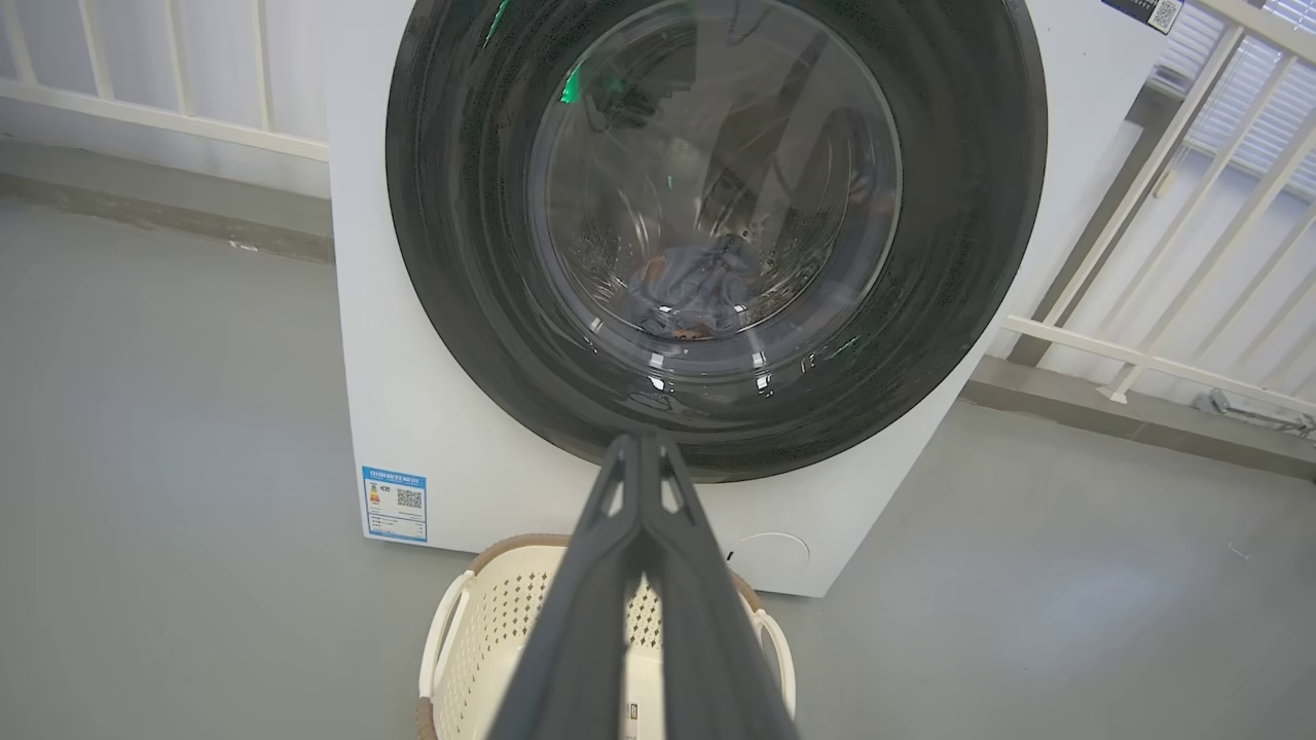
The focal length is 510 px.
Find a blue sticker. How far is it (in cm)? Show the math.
Position in the image: (395, 489)
Edge pixels: (366, 504), (427, 504)
Size in the image = 427 - 366 = 61 px
Actual size ≈ 6.7 cm
Distance from the camera = focal length · actual size / size in the image = 510 · 6.7 / 61 = 56.0 cm
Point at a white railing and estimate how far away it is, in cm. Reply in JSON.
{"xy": [189, 119], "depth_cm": 93.4}
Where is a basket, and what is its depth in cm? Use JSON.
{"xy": [481, 625], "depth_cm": 45.4}
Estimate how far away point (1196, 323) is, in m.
1.036
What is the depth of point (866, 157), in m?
0.361
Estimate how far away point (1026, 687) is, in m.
0.589
